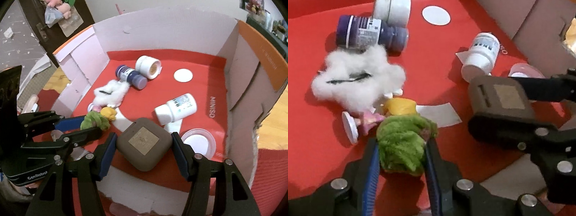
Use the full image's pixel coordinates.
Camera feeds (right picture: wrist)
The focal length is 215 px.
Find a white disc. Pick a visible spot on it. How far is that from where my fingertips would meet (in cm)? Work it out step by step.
Where the fingertips would meet: pixel (400, 144), depth ≈ 13.1 cm
White disc: pixel (436, 15), depth ≈ 22.6 cm
Ahead = object depth - fingertip depth = 22.6 - 13.1 = 9.5 cm
Right of the fingertips ≈ 4.0 cm
Down from the fingertips ≈ -11.5 cm
Distance = √(ahead² + right² + down²) = √(9.5² + 4.0² + (-11.5)²) = 15.4 cm
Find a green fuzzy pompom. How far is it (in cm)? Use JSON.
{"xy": [403, 144], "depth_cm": 10.6}
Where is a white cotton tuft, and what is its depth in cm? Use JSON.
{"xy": [359, 77], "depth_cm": 14.7}
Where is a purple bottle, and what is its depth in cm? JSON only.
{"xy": [369, 32], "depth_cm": 16.2}
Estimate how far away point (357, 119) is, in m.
0.130
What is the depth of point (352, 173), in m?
0.088
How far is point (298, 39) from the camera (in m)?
0.176
